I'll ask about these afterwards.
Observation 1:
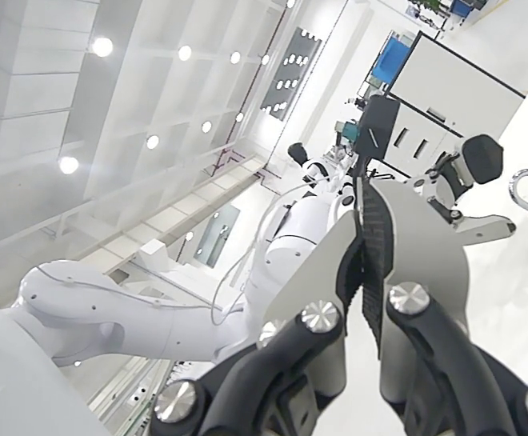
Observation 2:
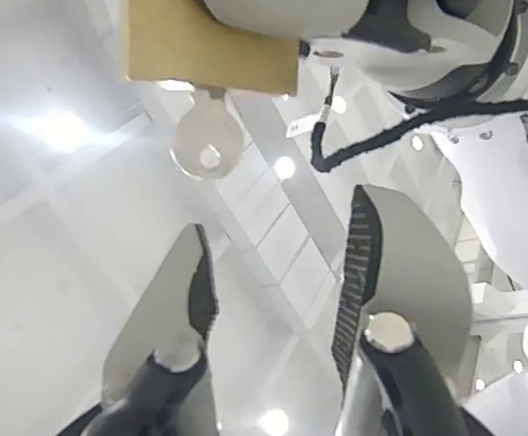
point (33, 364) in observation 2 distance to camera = 2.69 m
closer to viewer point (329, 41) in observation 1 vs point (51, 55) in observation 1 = Point (51, 55) in observation 1
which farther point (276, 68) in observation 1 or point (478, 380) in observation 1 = Point (276, 68) in observation 1
